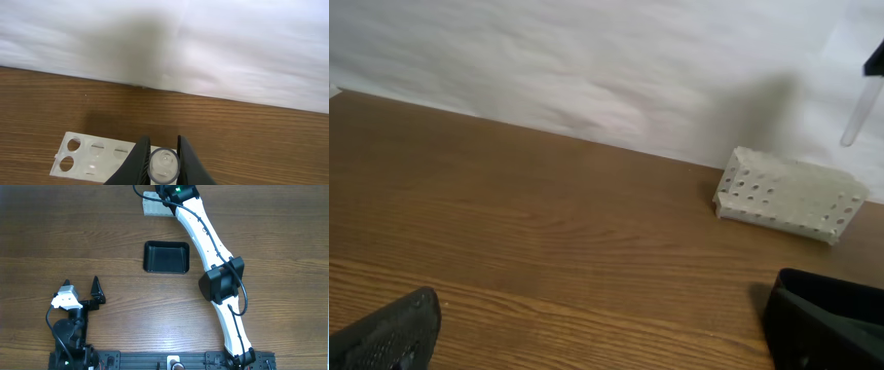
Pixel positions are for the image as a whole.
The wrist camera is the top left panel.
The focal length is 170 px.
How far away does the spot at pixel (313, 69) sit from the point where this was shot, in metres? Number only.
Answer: 0.283
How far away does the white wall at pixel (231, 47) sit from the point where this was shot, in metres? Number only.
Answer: 0.257
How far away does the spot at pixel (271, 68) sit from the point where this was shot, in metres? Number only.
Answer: 0.291
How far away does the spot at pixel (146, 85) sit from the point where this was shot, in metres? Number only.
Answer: 0.370
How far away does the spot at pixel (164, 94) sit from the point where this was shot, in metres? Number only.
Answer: 0.375
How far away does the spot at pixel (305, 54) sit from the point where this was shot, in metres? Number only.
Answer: 0.255
